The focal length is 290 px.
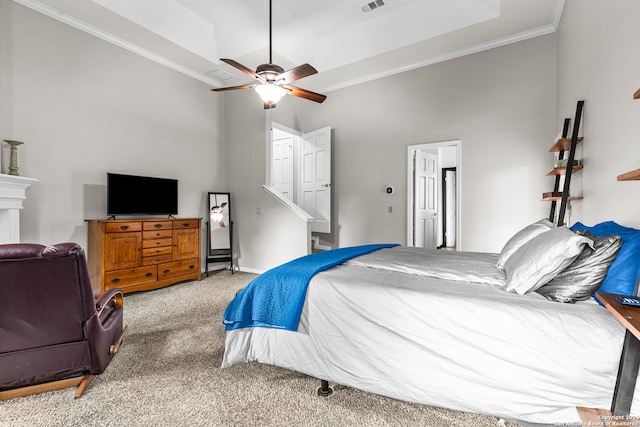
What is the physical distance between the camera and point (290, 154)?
6.23 m

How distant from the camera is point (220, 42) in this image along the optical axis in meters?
4.45

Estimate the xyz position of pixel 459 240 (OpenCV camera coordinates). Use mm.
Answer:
(2024, 392, 4246)

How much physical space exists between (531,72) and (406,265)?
3.52m

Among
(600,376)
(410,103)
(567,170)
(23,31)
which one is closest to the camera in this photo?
(600,376)

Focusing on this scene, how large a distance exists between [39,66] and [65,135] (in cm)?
77

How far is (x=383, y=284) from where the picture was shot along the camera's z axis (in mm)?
1629

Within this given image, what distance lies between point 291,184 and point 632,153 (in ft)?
16.8

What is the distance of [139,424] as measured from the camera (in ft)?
4.91

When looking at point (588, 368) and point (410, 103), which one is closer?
point (588, 368)

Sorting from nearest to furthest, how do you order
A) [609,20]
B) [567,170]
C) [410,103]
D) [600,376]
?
[600,376] < [609,20] < [567,170] < [410,103]

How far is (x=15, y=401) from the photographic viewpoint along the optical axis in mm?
1664

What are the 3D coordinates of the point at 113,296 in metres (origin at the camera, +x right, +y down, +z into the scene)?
(-1.46, 0.59, 2.07)

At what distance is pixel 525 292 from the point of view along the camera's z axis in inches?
57.9

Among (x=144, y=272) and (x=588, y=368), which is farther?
(x=144, y=272)

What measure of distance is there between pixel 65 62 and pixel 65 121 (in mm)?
710

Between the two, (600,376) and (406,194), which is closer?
(600,376)

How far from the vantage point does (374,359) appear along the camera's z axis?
158cm

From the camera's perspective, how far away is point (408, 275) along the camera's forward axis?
1.85m

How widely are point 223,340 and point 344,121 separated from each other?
13.6 ft

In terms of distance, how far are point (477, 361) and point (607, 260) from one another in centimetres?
74

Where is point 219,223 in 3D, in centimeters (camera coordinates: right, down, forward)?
(-174, 17, 507)

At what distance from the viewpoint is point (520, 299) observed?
139 cm
